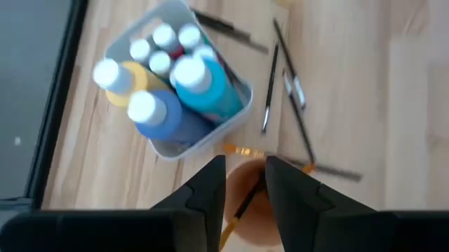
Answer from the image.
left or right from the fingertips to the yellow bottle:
left
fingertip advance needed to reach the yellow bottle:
0.114 m
